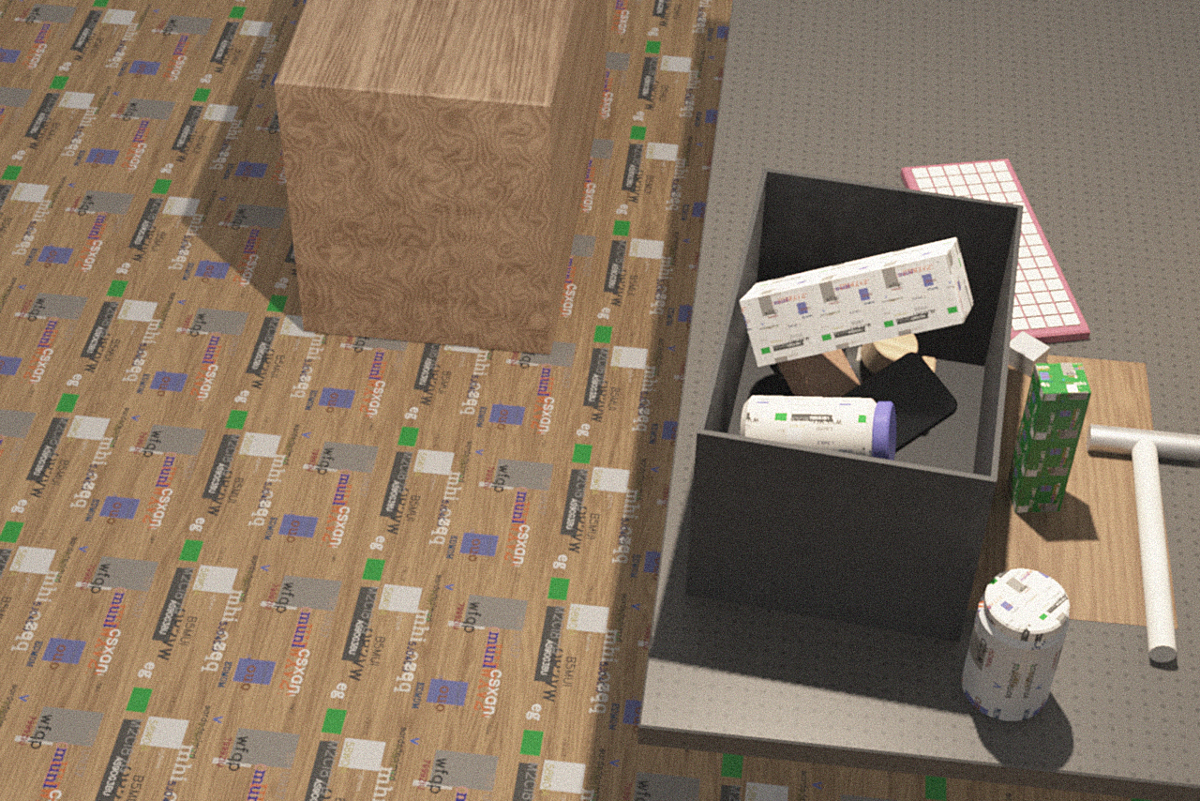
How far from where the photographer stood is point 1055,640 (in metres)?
1.737

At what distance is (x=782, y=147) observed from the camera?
2.398 meters

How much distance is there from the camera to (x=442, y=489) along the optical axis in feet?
9.908

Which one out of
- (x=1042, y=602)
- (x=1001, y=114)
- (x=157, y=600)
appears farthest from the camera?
(x=157, y=600)

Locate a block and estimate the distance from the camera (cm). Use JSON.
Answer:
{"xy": [1027, 353], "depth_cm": 211.7}

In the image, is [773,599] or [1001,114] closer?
[773,599]

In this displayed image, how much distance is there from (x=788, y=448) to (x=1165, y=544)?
0.439m

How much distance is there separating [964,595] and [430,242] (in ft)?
4.773

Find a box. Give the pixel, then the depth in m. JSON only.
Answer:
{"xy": [1048, 436], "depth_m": 1.913}

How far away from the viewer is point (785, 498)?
178.7 centimetres

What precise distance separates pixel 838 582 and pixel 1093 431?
1.184ft

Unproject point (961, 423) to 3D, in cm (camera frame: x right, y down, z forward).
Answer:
(37.2, 2.4, 207.2)

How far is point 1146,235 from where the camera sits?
2.294 m

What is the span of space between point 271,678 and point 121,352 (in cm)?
71.7

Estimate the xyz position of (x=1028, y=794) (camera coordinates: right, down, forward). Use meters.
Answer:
(0.565, 0.520, 2.652)

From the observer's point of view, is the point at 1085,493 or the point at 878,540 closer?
the point at 878,540

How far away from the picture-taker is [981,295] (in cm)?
206.6

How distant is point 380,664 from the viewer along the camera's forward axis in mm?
2785

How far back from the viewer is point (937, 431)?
6.766 feet
